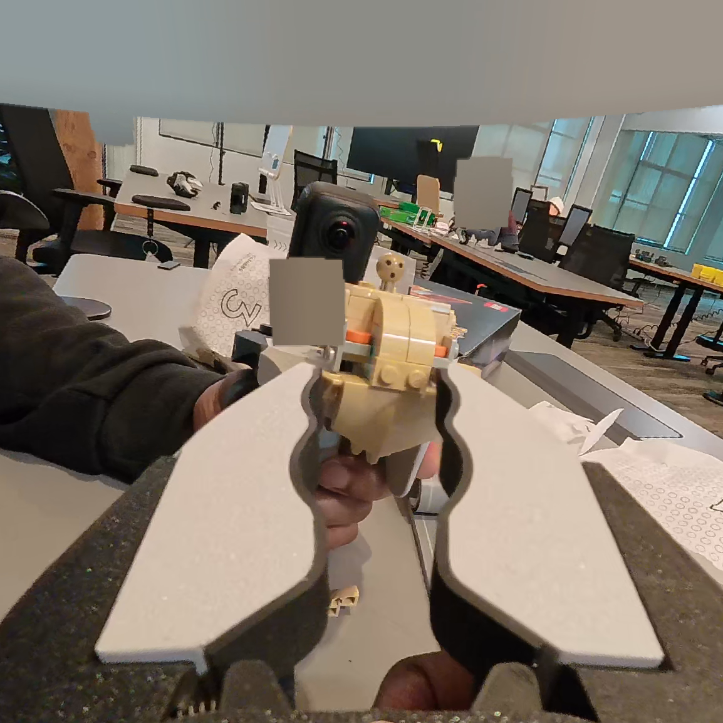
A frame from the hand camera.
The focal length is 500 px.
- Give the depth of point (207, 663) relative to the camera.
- Somewhere near 0.060 m.
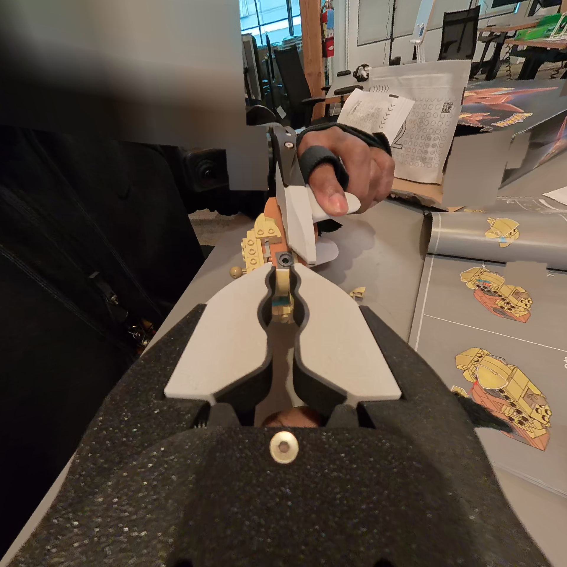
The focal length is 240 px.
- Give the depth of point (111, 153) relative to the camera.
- Somewhere near 0.238 m.
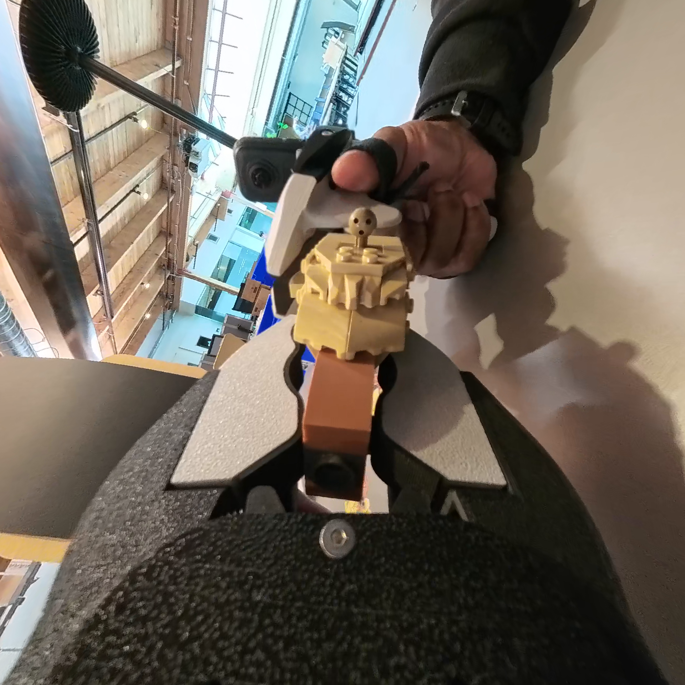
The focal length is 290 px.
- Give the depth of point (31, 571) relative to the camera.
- Somewhere near 4.070 m.
